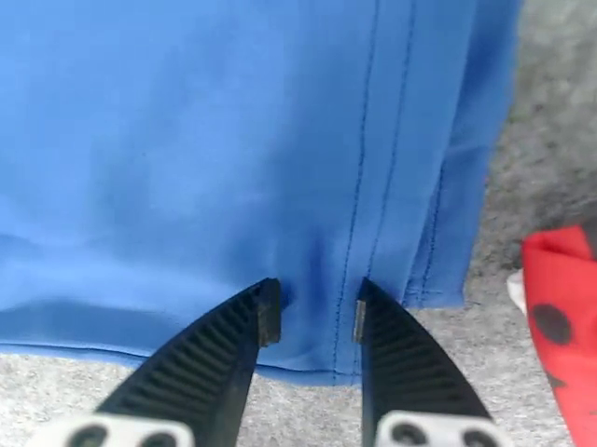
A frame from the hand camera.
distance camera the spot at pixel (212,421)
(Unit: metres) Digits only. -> 0.080
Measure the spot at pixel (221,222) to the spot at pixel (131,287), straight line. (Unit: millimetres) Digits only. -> 44
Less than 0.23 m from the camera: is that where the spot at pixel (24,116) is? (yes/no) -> yes
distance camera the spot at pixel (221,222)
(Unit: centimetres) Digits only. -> 12.2
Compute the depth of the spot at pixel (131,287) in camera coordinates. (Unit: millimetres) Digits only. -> 140
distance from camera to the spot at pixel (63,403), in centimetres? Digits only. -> 20.5
